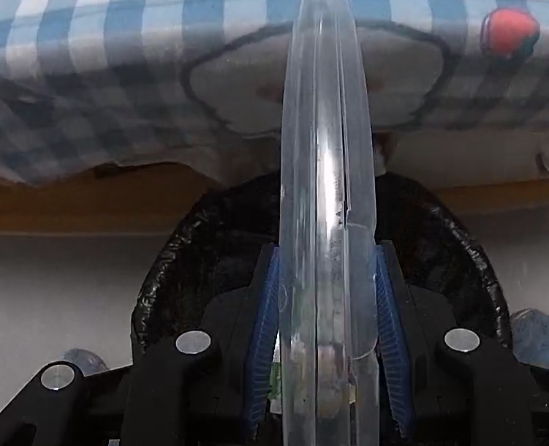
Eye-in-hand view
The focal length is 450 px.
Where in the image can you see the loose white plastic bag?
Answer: not in this picture
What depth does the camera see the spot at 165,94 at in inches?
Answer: 6.9
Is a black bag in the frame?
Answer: yes
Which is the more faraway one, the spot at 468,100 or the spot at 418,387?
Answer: spot at 468,100
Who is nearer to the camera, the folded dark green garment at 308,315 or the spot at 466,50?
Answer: not in frame
